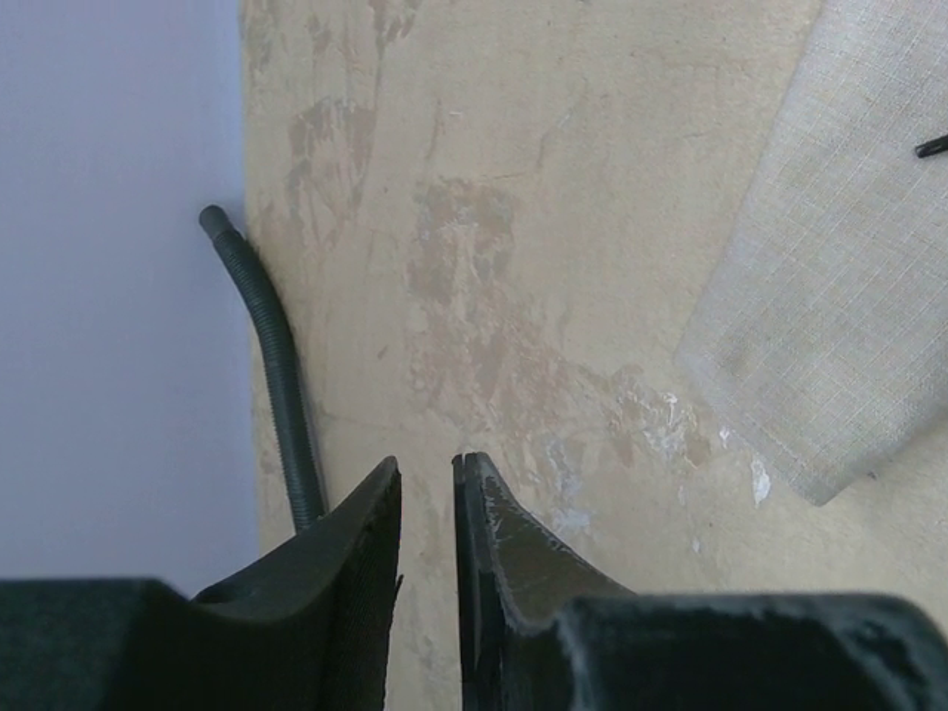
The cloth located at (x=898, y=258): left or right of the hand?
right

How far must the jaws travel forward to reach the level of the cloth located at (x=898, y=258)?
roughly 7.3 cm

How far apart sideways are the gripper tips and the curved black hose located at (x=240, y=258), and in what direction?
left: 17.4 cm

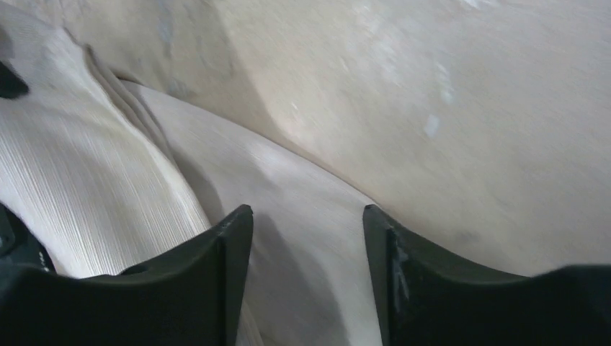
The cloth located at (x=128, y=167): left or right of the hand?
left

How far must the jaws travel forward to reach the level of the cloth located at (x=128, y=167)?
roughly 1.0 cm

